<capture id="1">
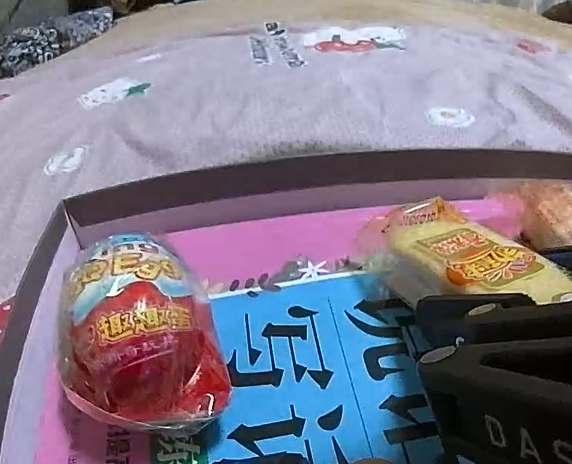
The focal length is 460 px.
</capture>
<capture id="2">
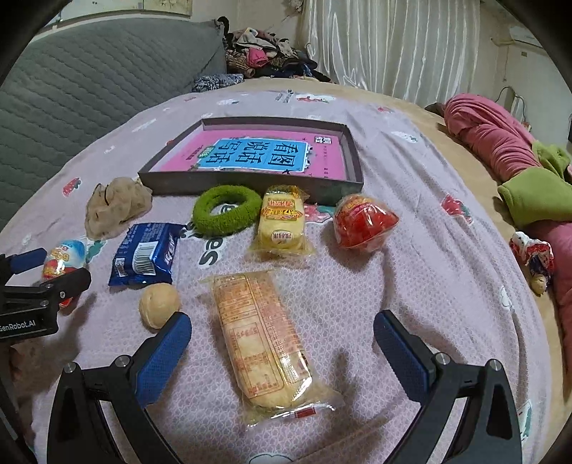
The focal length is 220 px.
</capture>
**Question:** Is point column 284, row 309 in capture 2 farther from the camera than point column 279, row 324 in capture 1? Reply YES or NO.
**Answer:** NO

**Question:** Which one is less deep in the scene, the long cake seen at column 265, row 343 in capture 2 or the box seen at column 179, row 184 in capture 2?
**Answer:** long cake

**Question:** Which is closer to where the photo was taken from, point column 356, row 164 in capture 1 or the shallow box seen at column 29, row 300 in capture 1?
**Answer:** shallow box seen at column 29, row 300 in capture 1

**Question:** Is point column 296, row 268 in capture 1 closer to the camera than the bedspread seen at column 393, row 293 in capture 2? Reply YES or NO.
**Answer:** NO

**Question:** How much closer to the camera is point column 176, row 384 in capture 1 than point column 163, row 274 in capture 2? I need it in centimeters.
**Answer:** 3.6

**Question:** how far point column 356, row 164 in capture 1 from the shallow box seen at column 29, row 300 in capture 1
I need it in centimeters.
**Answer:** 15.9

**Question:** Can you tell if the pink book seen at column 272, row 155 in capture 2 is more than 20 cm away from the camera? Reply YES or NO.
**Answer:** YES

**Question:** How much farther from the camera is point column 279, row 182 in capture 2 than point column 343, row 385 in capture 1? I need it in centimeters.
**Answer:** 9.0

